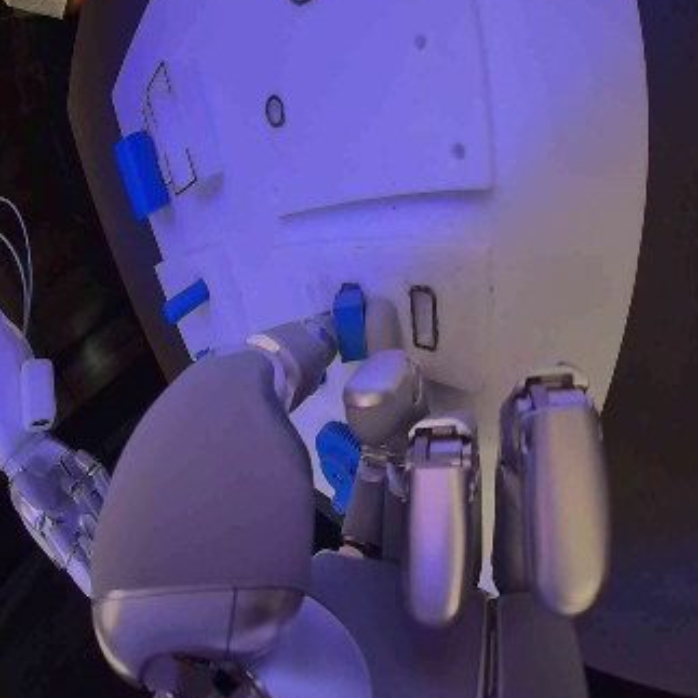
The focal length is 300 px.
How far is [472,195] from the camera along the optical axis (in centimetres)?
9.7

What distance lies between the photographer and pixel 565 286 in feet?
0.291

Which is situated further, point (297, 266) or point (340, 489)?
point (340, 489)

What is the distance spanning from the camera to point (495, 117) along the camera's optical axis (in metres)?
0.081

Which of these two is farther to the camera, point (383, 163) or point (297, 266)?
point (297, 266)

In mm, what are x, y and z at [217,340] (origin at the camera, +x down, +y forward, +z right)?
(-8, 257, -123)

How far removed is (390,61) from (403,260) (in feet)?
0.204

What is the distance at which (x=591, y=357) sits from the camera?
0.090 m

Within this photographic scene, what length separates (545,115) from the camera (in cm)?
7.1

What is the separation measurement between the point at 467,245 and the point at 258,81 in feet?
0.380

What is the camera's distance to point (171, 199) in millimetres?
227

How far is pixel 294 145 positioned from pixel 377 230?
0.163ft

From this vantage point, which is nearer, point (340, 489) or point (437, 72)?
point (437, 72)

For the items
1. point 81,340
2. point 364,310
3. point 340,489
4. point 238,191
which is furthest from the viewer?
point 81,340

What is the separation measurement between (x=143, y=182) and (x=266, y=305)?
0.148 m

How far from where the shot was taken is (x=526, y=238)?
0.092 metres

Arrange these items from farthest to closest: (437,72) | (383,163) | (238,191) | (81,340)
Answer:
1. (81,340)
2. (238,191)
3. (383,163)
4. (437,72)

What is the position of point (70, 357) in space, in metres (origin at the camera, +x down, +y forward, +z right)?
(-0.003, 0.863, -1.138)

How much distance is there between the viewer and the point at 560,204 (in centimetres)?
7.9

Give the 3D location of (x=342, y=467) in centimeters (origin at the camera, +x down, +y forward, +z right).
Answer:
(6.9, 20.5, -0.4)

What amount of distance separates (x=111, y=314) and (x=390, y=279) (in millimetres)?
1337

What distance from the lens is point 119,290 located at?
988 mm

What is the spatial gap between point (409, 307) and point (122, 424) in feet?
4.463
